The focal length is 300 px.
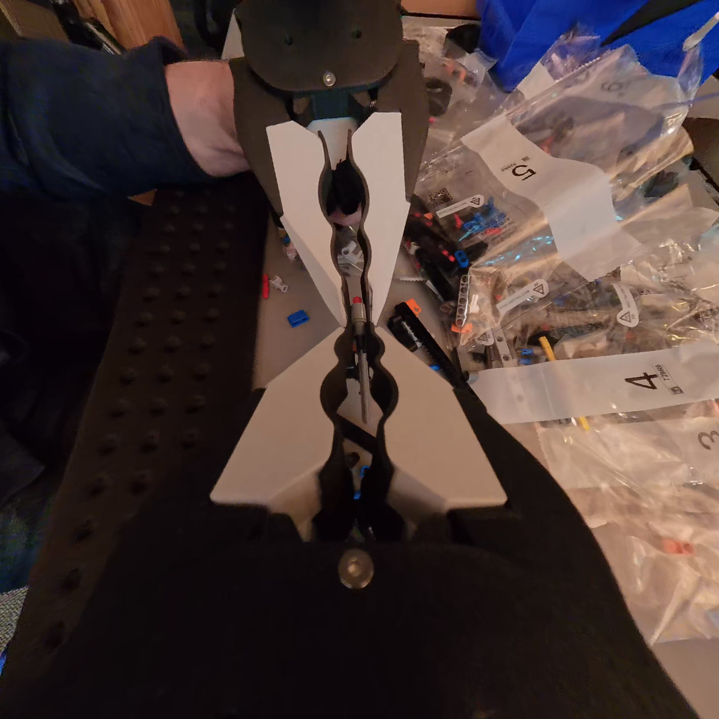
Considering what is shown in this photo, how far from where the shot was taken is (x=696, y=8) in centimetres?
32.3

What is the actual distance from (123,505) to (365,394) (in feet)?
0.475

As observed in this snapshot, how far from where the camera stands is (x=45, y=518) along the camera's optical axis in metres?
0.265

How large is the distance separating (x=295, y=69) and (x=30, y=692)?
299 mm

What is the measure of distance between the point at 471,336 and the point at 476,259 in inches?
2.32

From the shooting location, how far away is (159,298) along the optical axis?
0.724ft

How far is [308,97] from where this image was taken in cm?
14.0

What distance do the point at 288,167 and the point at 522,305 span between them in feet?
0.591

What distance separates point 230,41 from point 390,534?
635 millimetres

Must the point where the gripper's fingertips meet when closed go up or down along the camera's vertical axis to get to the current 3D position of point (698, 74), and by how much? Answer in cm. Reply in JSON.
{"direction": "up", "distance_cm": 28.9}

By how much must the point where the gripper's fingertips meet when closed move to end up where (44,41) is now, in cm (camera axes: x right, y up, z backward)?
(-23.7, 22.3, -7.4)

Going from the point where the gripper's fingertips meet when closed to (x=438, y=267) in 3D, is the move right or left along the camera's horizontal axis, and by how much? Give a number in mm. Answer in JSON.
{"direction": "right", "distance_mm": 64}

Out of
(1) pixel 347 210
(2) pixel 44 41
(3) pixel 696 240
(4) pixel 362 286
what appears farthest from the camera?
(3) pixel 696 240

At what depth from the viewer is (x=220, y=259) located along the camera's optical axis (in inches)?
9.37

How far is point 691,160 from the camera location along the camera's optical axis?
38.3 cm

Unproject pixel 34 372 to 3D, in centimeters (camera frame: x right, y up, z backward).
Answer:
(-31.4, -1.2, -29.1)

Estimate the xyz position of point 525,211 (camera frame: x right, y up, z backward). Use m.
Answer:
(0.119, 0.107, -0.217)

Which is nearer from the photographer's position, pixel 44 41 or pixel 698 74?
pixel 44 41

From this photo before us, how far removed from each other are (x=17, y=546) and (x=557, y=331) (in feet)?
1.586

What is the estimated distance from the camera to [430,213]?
0.866ft

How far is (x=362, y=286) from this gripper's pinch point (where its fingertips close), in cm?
2.3

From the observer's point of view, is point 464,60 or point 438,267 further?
point 464,60

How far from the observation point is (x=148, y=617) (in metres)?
0.044

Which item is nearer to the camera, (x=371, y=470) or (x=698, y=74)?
(x=371, y=470)

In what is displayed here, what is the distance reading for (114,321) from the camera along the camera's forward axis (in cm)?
21.2

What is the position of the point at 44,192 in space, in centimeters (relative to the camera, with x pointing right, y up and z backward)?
(-29.4, 15.5, -28.1)

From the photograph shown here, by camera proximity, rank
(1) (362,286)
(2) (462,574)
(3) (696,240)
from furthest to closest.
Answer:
(3) (696,240) → (1) (362,286) → (2) (462,574)
